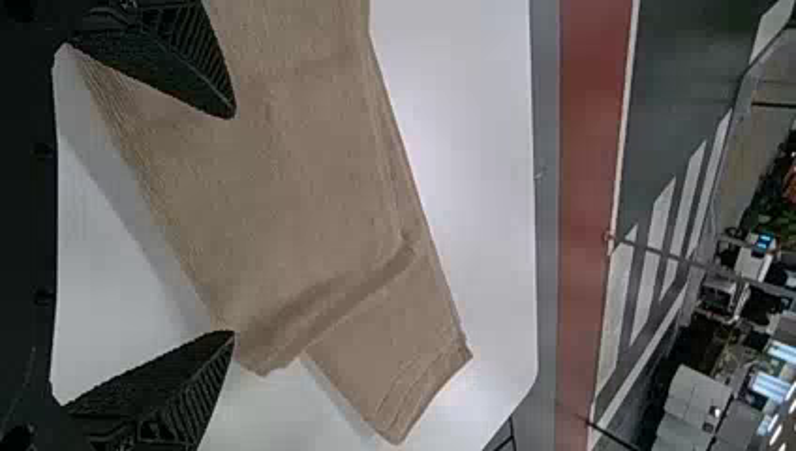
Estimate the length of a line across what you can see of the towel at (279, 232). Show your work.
True size ≈ 19.5 cm
Endpoints: (186, 273), (410, 176)
Apparent size = sqrt((410 - 186)^2 + (273 - 176)^2) = 244 px
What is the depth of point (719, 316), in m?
7.022
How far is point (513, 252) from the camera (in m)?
0.568
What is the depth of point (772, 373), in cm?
688.4
